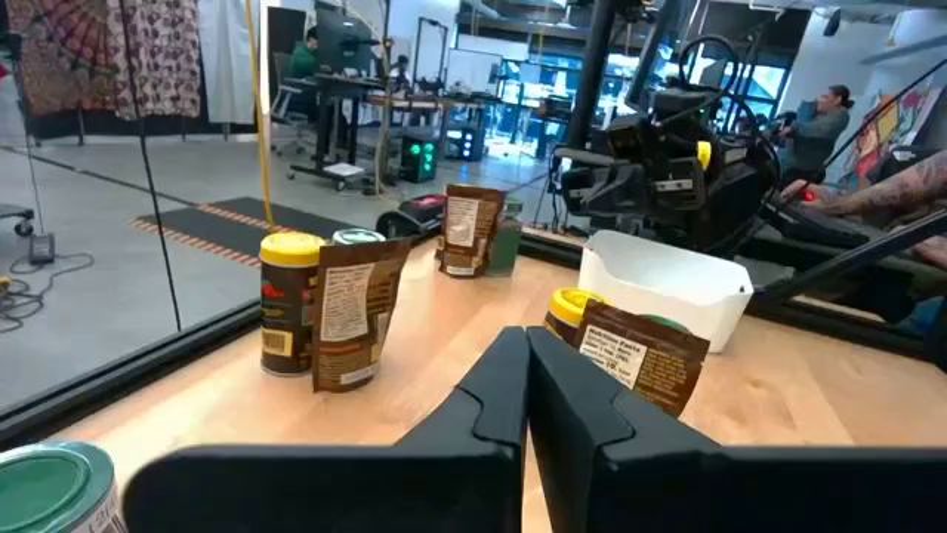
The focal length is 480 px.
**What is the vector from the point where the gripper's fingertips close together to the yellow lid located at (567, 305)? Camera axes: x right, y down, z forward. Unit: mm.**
(52, 4, 225)

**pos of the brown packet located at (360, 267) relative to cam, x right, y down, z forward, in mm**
(-86, -3, 352)

